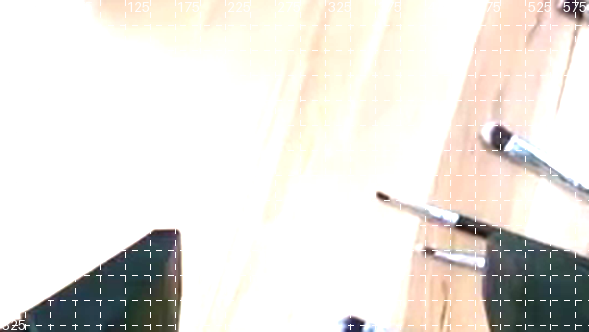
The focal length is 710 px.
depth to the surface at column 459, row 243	31.3 cm
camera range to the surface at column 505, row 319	9.9 cm
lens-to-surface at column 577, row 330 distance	8.1 cm
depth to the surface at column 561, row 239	30.7 cm
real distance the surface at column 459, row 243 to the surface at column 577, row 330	23.7 cm
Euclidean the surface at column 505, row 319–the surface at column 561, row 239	22.5 cm
